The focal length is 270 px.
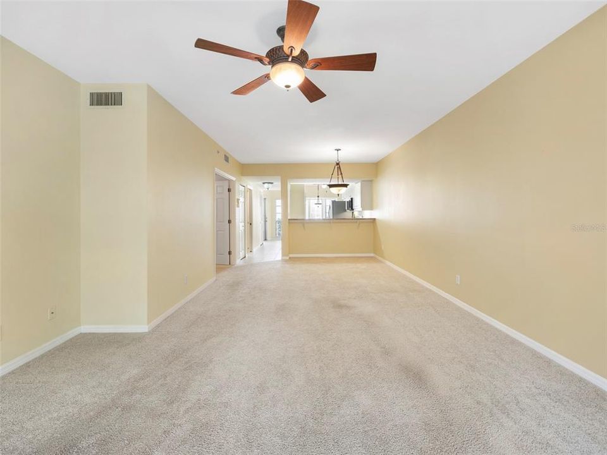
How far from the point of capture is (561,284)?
2.12 m

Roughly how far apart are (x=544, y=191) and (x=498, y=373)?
1501 millimetres

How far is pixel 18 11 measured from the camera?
5.99ft

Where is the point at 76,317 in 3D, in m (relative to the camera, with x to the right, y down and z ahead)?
(-2.27, 0.90, 2.75)

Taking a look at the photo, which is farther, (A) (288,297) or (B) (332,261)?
(B) (332,261)

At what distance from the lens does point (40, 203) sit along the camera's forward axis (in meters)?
2.35

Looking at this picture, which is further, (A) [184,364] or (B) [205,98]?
(B) [205,98]

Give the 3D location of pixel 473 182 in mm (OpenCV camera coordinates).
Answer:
(1984, -521, 3197)

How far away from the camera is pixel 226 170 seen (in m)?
5.67

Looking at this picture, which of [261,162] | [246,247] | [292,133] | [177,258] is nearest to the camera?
[177,258]

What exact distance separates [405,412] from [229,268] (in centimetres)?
517

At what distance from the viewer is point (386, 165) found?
6.44 metres

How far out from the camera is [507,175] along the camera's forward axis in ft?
8.73

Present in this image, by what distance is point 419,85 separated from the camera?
2906mm

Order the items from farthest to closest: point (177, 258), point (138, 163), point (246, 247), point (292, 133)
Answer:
1. point (246, 247)
2. point (292, 133)
3. point (177, 258)
4. point (138, 163)

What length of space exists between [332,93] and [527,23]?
5.54 ft

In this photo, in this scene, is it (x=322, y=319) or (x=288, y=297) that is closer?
(x=322, y=319)

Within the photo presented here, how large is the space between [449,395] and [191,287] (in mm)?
3384

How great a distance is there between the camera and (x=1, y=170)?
204cm

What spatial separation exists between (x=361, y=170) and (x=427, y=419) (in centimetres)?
631

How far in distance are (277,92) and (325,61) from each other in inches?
49.5

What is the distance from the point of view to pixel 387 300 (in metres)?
3.79

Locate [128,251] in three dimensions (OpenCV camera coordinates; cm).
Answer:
(-180, 24, 280)
